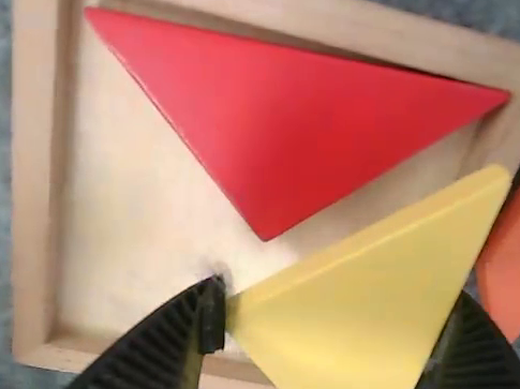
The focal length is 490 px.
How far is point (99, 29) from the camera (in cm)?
10.7
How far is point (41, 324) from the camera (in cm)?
15.2
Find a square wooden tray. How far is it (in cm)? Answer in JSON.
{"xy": [30, 175], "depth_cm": 12.9}
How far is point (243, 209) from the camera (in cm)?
12.4
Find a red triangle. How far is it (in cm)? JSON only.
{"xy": [277, 120], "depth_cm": 11.4}
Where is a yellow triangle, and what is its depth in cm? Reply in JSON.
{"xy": [364, 337], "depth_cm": 11.7}
